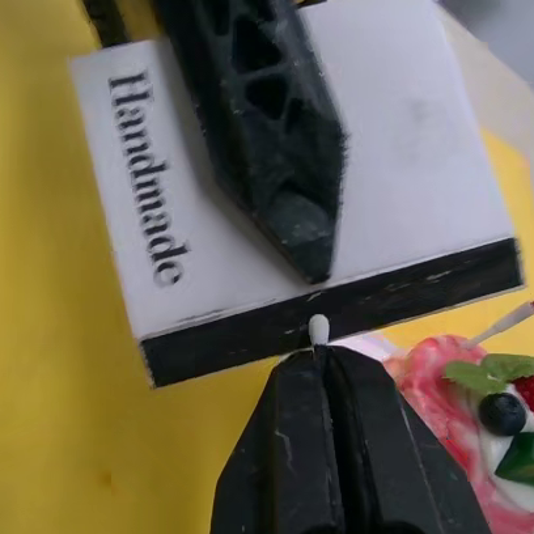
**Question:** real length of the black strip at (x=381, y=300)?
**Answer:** 8.3 cm

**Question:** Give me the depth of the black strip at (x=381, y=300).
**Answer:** 11.0 cm

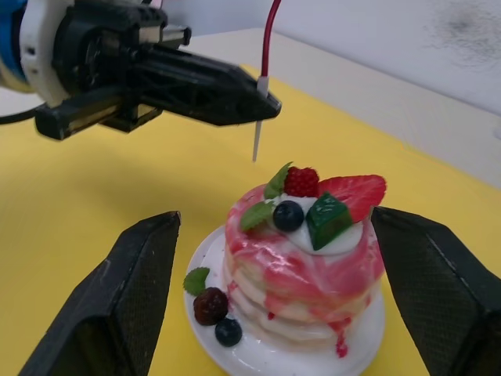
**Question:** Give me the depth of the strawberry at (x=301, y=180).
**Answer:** 15.1 cm

